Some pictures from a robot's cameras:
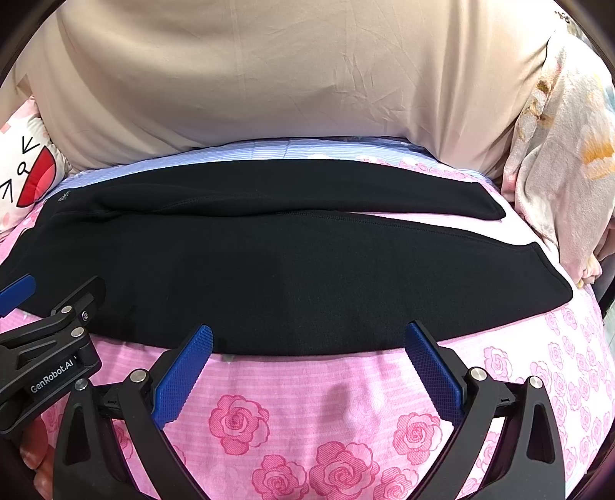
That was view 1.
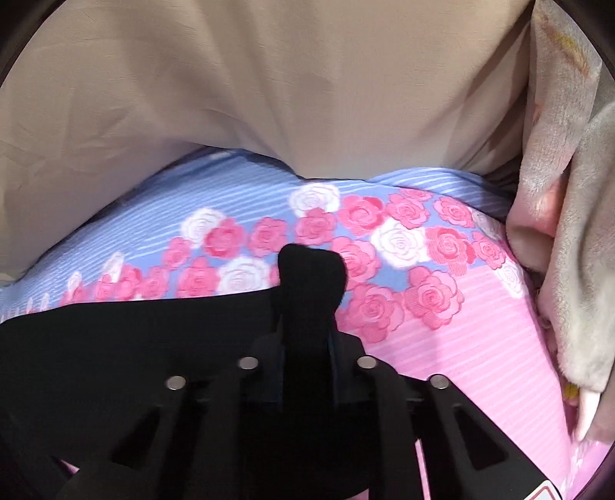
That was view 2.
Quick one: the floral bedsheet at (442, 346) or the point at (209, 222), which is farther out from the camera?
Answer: It's the point at (209, 222).
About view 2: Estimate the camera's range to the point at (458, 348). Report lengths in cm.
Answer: That's 8.9 centimetres.
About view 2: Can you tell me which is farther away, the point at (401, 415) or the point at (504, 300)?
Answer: The point at (504, 300) is the more distant one.
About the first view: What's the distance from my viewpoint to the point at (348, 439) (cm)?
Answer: It's roughly 10.8 centimetres from the lens.
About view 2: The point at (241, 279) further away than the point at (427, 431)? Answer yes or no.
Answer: Yes.
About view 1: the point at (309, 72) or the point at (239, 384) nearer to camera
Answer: Should be the point at (239, 384).
